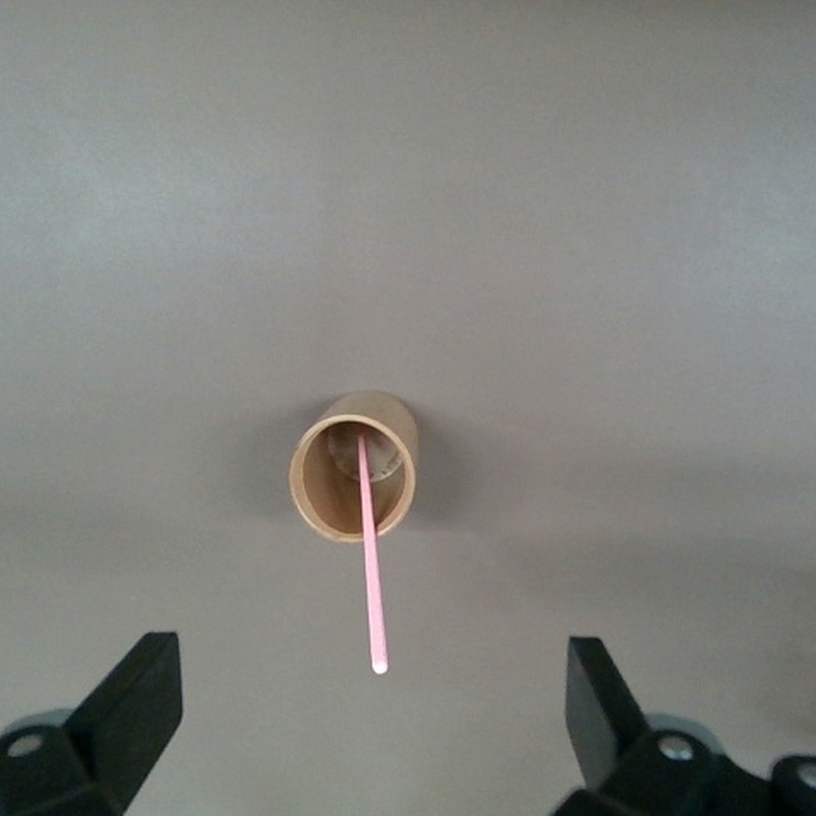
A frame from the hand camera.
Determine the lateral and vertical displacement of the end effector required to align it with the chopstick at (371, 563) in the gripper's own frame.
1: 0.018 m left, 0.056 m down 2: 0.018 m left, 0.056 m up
1
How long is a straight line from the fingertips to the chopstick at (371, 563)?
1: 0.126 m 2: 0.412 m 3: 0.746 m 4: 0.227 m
4
